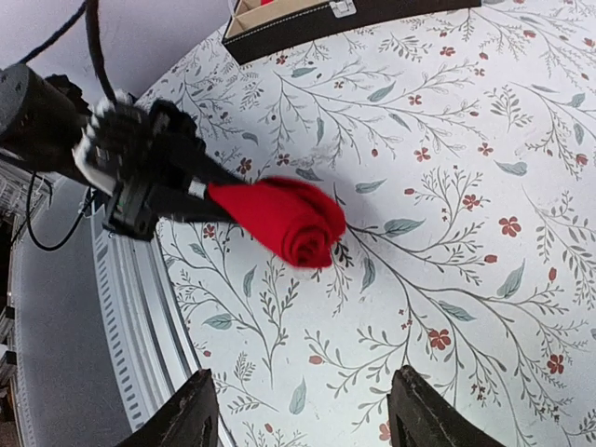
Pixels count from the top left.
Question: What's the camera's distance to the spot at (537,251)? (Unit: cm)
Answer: 18.1

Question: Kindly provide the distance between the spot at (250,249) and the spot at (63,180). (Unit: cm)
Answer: 56.7

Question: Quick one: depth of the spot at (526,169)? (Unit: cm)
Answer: 20.4

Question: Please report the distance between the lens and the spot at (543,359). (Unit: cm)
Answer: 15.4

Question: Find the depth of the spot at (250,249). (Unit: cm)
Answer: 28.4

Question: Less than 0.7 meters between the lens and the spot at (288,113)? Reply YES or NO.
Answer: YES.

